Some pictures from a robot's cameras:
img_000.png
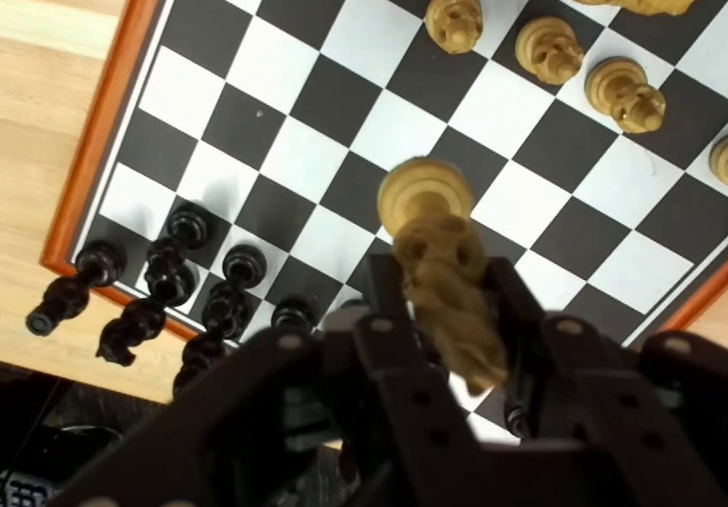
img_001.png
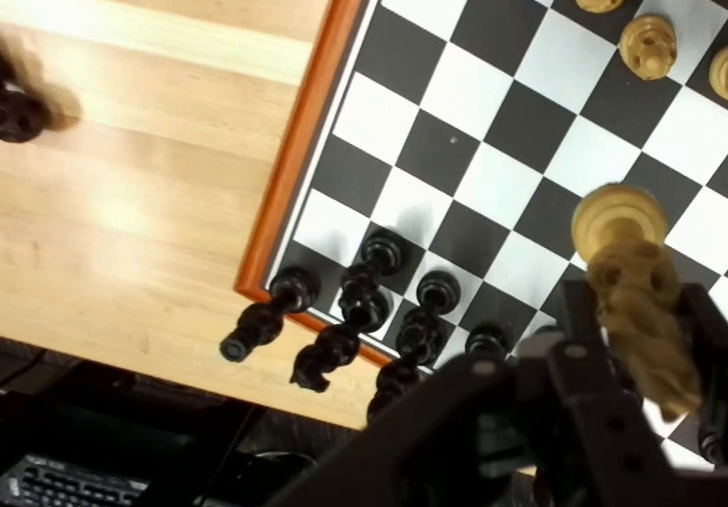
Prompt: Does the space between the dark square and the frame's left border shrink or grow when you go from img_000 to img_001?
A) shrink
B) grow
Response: B) grow

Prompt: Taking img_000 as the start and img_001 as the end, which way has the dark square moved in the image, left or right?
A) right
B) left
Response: A) right

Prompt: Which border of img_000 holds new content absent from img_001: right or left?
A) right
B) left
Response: A) right

